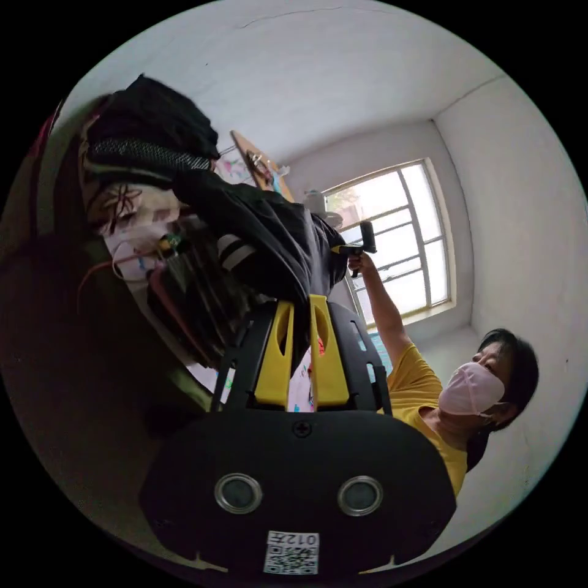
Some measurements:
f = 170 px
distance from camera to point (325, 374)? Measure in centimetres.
Approx. 7.2 cm.
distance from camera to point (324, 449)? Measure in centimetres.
Approx. 4.1 cm.
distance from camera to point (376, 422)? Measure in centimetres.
Approx. 4.7 cm.
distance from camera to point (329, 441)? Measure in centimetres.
Approx. 4.3 cm.
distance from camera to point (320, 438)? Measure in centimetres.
Approx. 4.4 cm.
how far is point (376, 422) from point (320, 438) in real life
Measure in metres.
Approx. 0.021 m.
